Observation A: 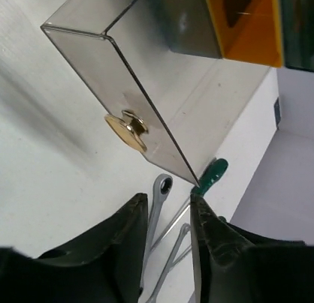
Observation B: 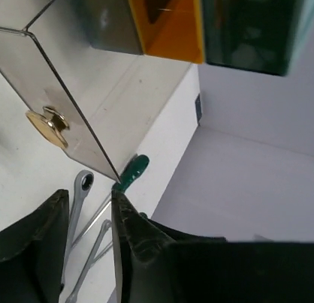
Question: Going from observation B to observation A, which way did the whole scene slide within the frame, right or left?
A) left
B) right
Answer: B

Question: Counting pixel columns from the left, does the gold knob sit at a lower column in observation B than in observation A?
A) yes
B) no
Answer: A

